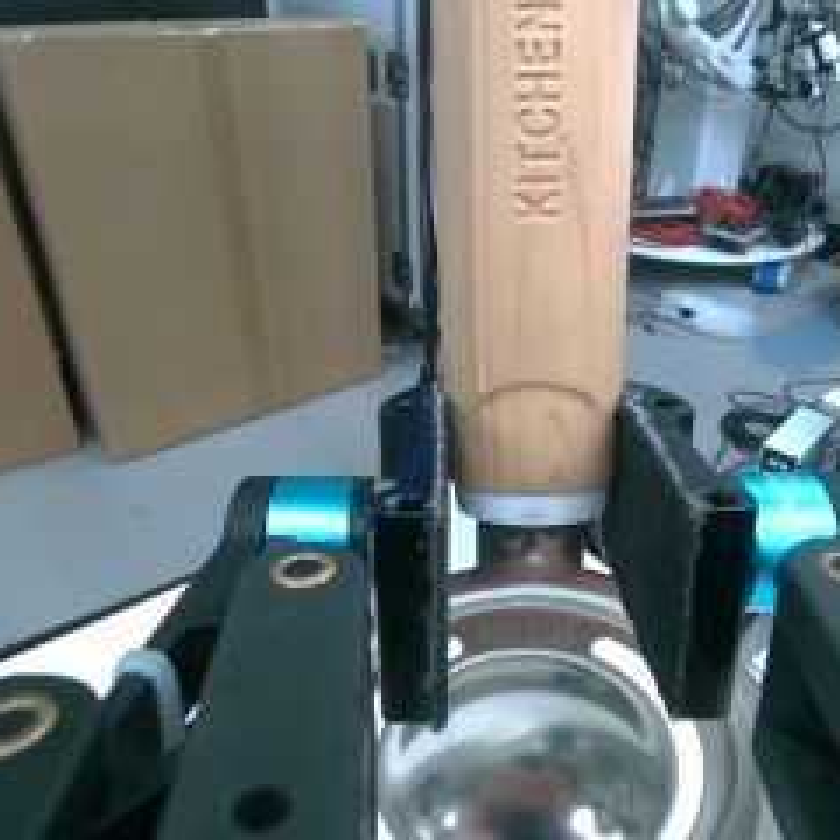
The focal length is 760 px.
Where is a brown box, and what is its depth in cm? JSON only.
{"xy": [190, 124], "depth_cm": 151.6}
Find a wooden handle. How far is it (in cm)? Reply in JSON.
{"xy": [537, 57], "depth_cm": 8.8}
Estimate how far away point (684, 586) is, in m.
0.077
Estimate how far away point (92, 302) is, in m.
1.547
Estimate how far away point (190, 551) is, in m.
1.490
